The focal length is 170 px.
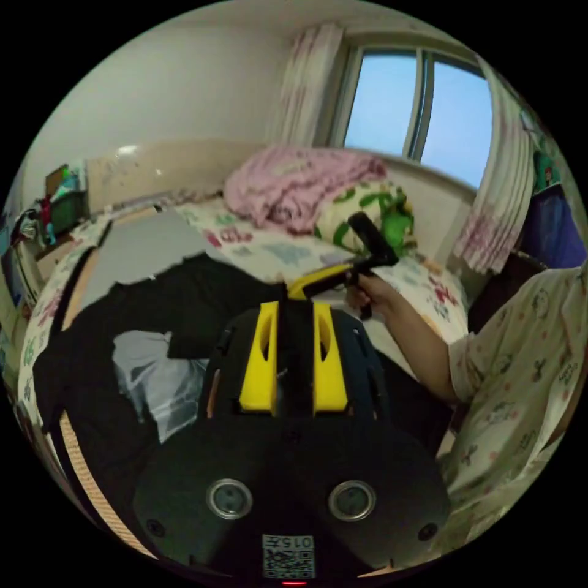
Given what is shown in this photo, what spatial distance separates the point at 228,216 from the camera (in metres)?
0.86

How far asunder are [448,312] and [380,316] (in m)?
0.34

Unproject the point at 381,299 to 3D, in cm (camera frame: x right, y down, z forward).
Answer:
(17.1, 0.0, 31.7)

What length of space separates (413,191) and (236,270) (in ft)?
4.46

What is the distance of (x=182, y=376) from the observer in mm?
204

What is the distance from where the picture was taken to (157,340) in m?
0.24

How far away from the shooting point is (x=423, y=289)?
1.880 feet

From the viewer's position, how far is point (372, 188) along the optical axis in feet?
2.27

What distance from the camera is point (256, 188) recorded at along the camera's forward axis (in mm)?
809

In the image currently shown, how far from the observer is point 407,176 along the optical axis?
0.94 meters

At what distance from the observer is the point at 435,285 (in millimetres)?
644

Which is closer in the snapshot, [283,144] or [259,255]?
[259,255]

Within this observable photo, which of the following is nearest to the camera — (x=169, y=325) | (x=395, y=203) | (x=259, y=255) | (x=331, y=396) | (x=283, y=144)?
(x=331, y=396)

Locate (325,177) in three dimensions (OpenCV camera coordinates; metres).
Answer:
(0.154, -0.632, 0.753)

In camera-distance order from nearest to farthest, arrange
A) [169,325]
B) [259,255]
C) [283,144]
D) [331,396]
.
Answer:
[331,396] → [169,325] → [259,255] → [283,144]

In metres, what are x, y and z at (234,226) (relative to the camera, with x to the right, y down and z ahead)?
(-0.284, -0.338, 0.733)

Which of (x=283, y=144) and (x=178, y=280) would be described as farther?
(x=283, y=144)

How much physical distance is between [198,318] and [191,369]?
105 millimetres

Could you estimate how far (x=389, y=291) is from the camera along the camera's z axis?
30.9cm

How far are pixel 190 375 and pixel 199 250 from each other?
17.33 inches

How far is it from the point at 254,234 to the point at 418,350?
2.281 feet

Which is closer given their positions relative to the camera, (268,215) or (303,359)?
(303,359)

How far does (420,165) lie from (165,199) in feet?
6.66
